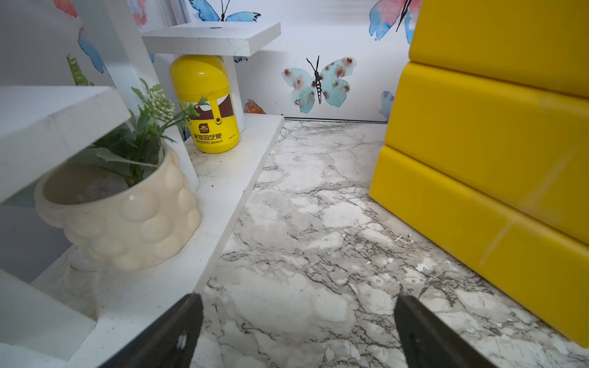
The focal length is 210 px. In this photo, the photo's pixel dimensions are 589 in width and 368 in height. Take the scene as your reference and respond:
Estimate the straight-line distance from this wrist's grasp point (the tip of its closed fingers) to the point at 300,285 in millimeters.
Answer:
106

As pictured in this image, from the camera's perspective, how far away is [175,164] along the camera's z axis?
18.8 cm

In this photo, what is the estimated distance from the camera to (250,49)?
23.5 cm

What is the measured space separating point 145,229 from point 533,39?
287 mm

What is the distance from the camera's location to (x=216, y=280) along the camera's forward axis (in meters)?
0.198

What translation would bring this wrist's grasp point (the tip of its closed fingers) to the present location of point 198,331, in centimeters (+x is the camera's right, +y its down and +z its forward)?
(-4.8, 1.4, 0.4)

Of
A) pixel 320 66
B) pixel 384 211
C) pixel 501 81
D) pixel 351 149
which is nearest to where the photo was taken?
pixel 501 81

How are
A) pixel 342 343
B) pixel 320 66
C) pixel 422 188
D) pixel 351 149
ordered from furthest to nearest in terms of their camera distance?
pixel 320 66 → pixel 351 149 → pixel 422 188 → pixel 342 343

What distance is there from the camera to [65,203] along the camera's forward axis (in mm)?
146

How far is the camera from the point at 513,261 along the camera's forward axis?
0.164 metres

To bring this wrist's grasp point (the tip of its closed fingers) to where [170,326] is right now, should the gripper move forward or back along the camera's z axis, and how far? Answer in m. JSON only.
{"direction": "back", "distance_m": 0.021}

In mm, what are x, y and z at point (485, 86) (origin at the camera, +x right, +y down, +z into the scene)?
(126, -64, 138)

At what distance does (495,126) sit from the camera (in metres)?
0.141

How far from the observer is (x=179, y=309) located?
8.2 centimetres

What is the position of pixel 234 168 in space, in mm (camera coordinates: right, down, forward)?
(-92, -26, 305)

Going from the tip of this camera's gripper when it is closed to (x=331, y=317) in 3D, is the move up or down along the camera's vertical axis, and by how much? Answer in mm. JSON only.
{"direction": "down", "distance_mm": 53}

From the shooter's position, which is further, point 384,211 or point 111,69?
point 384,211

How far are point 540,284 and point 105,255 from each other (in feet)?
1.117

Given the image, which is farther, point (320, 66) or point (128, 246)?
point (320, 66)

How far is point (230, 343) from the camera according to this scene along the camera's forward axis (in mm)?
163

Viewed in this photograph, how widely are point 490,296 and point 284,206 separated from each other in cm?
21.8

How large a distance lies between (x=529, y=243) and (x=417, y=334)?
145 millimetres

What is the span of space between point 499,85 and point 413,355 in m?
0.161

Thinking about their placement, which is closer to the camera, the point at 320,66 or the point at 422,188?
the point at 422,188

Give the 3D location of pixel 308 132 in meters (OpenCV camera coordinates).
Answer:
(0.022, -0.102, 0.409)

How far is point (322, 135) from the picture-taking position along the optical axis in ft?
1.314

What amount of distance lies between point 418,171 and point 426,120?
1.81 inches
